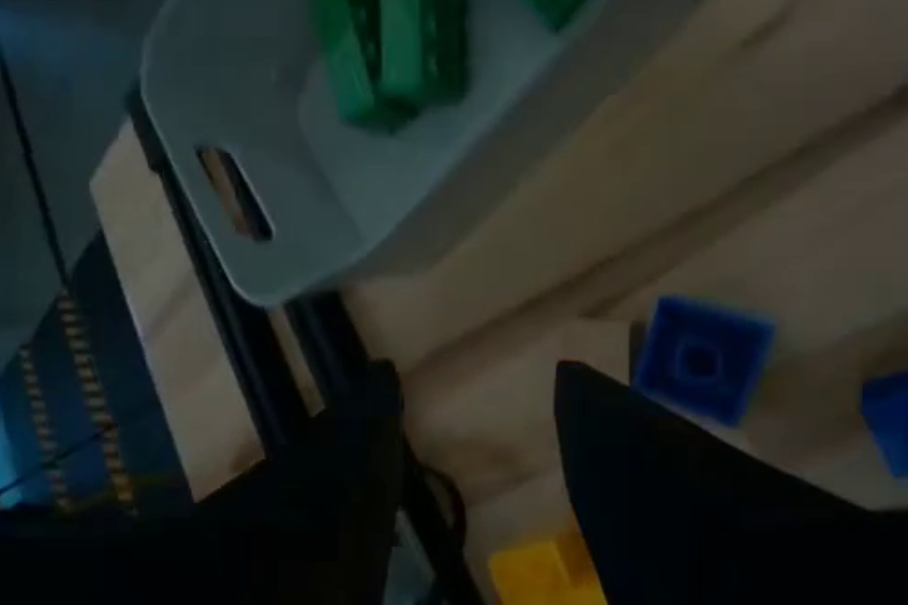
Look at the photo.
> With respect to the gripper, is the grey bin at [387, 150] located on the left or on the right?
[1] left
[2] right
1
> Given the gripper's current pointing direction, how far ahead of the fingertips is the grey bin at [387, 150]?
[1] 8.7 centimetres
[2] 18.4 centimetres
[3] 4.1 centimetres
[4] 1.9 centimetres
2
